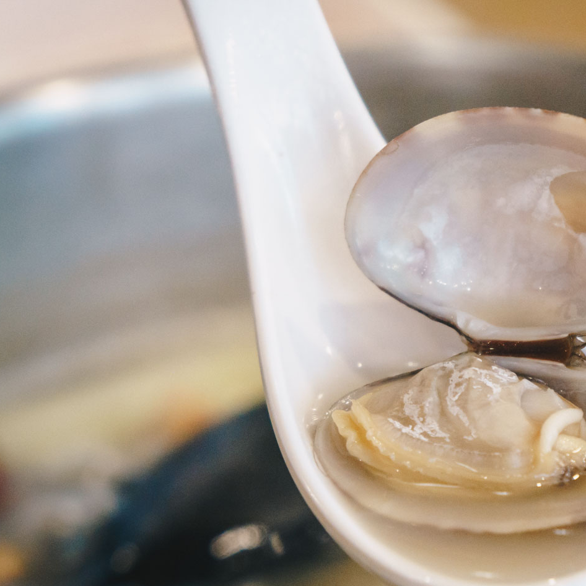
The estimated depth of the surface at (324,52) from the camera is 0.127 metres.
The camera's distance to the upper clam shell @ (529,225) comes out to 0.107 metres.
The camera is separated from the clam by 0.109 metres.
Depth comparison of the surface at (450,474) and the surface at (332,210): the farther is the surface at (332,210).
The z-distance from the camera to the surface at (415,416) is 0.098 metres.
